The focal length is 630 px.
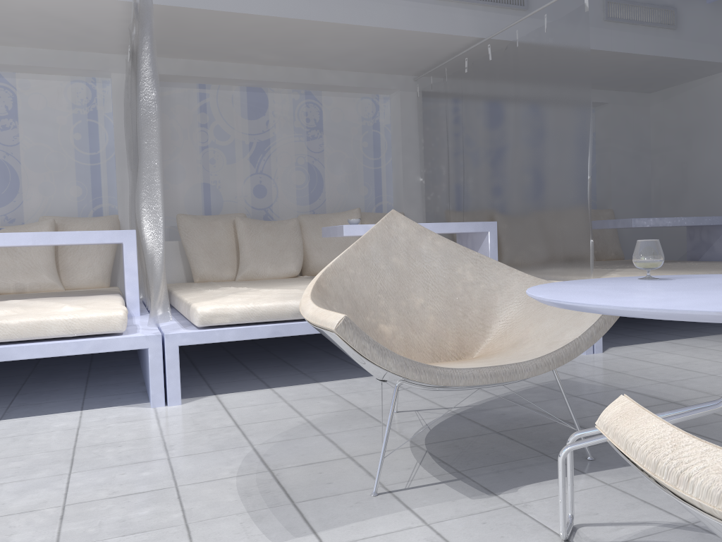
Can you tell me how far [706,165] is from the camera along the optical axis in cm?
558

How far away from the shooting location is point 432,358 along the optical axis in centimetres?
204

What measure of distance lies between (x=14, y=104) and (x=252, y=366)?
2.60 meters

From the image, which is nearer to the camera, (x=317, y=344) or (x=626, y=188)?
(x=317, y=344)

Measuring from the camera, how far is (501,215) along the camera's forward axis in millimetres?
4109

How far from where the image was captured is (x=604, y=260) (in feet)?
18.9

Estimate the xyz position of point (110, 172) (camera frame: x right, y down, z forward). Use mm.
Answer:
(-1809, -710, 4513)

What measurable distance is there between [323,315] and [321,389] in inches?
49.7

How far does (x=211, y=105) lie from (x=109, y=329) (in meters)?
2.71

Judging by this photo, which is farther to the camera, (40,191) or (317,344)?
(40,191)

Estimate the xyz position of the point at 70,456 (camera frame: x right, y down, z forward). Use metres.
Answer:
(-0.92, 0.59, 1.98)

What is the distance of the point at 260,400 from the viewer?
2607 mm

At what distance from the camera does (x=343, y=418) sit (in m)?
2.29

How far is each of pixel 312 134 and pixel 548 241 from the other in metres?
2.23

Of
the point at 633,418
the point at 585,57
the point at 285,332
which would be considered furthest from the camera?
the point at 585,57

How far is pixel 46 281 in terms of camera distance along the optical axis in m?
3.95

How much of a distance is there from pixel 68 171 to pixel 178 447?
3.08m

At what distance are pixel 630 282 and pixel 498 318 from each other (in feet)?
2.48

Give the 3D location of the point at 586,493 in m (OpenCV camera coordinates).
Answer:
(0.56, 0.55, 1.55)

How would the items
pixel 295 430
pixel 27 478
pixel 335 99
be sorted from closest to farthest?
pixel 27 478, pixel 295 430, pixel 335 99

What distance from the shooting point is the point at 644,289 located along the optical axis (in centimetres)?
118

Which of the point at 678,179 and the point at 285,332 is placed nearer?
the point at 285,332

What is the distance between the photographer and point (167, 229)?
15.3 ft
